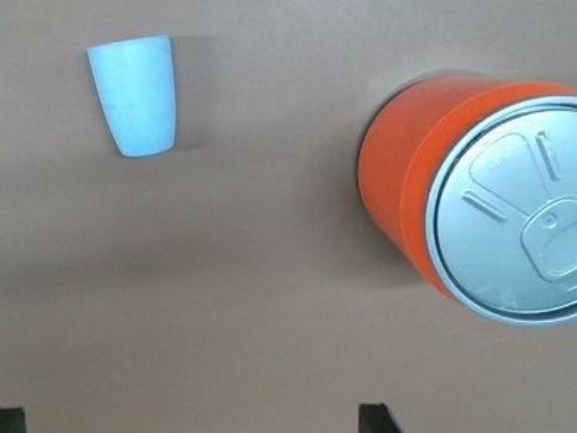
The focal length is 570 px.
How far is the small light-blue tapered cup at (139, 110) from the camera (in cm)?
51.6
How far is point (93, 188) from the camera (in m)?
0.593
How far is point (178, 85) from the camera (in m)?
0.565
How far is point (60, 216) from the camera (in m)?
0.601
